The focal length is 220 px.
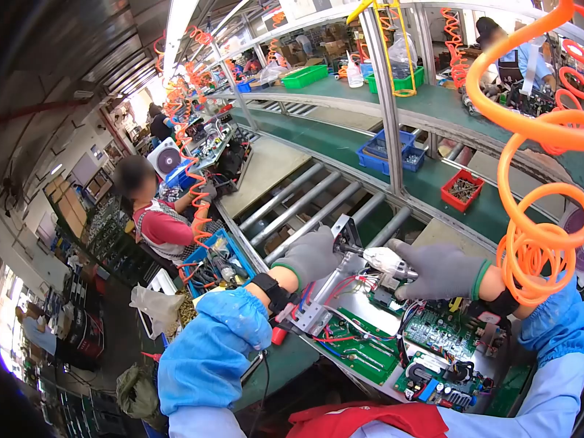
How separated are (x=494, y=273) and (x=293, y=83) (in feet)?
4.380

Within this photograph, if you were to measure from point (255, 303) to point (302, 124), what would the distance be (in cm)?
181.0

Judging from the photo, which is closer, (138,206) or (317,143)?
(138,206)

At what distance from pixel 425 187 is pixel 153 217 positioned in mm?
1362

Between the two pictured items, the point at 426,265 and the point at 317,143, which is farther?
the point at 317,143

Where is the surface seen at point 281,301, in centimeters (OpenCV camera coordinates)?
(-1.6, 11.4, 29.7)

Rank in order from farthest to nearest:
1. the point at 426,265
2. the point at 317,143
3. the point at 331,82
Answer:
the point at 317,143 > the point at 331,82 > the point at 426,265

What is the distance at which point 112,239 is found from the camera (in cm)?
203.6

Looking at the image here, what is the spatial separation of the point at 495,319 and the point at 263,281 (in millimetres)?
352

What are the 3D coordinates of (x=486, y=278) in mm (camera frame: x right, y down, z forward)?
(244, 80, 198)

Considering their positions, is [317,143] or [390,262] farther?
[317,143]

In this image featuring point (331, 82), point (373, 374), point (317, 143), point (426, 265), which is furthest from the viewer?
point (317, 143)

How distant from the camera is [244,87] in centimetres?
159.6

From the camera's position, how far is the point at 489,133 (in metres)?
0.407

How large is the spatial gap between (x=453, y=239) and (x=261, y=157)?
136.1 centimetres

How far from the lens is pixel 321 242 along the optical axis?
14.31 inches

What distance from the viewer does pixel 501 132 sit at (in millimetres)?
381

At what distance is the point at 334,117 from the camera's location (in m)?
1.651

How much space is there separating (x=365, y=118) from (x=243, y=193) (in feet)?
3.321

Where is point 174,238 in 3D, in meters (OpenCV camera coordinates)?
(-0.664, 0.112, 1.133)

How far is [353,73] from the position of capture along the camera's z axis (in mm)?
832

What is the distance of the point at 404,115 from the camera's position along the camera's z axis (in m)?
0.627

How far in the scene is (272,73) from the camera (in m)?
1.328
